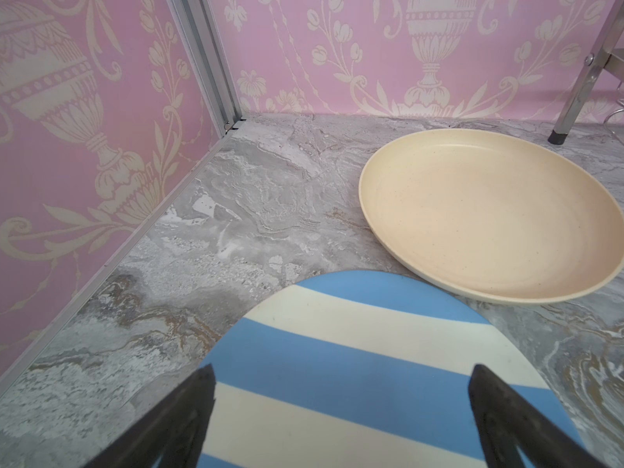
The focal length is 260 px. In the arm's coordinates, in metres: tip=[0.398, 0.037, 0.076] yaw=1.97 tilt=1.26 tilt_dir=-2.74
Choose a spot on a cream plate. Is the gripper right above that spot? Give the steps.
Cream plate: at (481, 208)
Where the gripper would land: (343, 423)
Gap right in the picture ~ 0.127 m
Gap up in the picture ~ 0.147 m
Picture right, in the arm's axes = (cos(yaw), sin(yaw)) = (cos(1.97), sin(1.97)) = (-0.389, 0.921)
Picture up, in the arm's axes = (-sin(yaw), cos(yaw)) = (-0.921, -0.389)
Move = gap right * picture right + gap up * picture up = 0.127 * (-0.389, 0.921) + 0.147 * (-0.921, -0.389) = (-0.185, 0.060) m
New position = tip + move = (0.398, 0.037) + (-0.185, 0.060) = (0.213, 0.097) m
Length of the move = sqrt((-0.185)**2 + 0.060**2) = 0.194 m
Lined up (within 0.02 m)? 0.194 >= 0.02, so no
